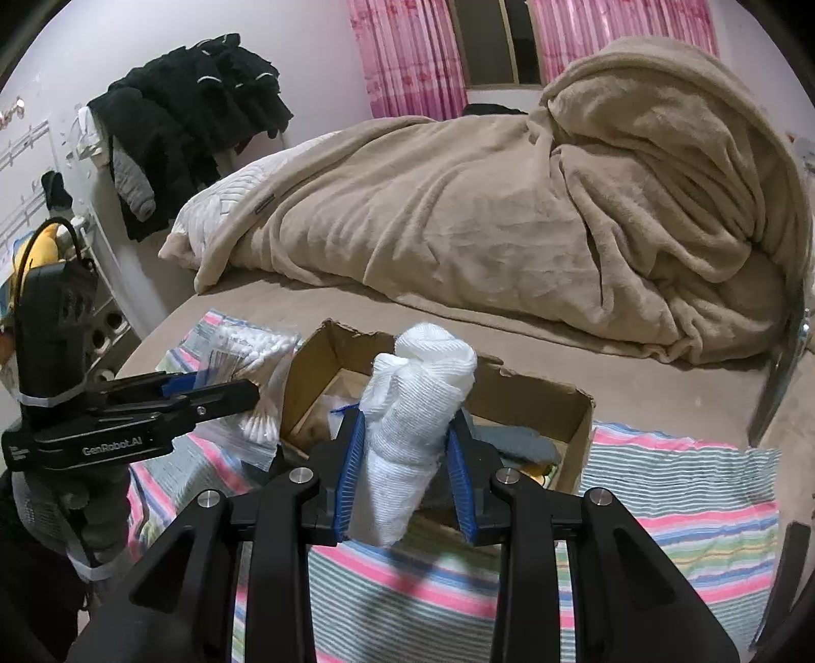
- Does the white cloth at pixel x=414, y=392 have a width larger than 0.79 inches?
[A] Yes
[B] No
- [A]
- what is distance of the striped cloth at pixel x=420, y=599 to the camera
[A] 6 inches
[B] 15 inches
[C] 10 inches
- [A]
- What's nearer the camera in this picture, the white cloth at pixel x=414, y=392 or the cardboard box?
[A] the white cloth
[B] the cardboard box
- [A]
